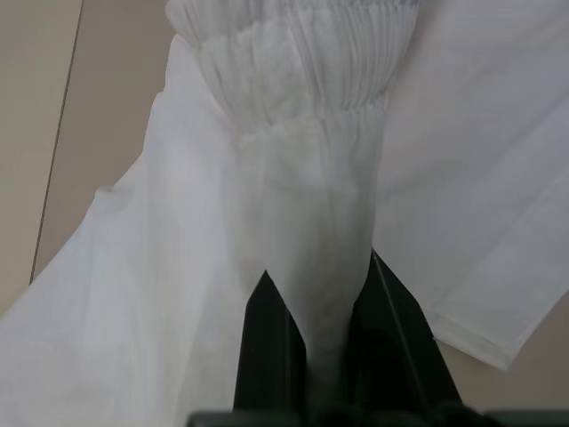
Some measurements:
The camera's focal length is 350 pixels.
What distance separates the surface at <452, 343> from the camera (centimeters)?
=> 13.3 centimeters.
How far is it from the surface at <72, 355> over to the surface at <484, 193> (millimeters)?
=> About 217 millimeters apart.
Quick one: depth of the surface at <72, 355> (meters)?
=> I'd estimate 0.184 meters.
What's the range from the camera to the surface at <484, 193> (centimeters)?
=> Depth: 14.5 centimeters.
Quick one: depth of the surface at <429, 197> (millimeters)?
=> 150 millimeters or so.
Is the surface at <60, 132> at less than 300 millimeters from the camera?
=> Yes.
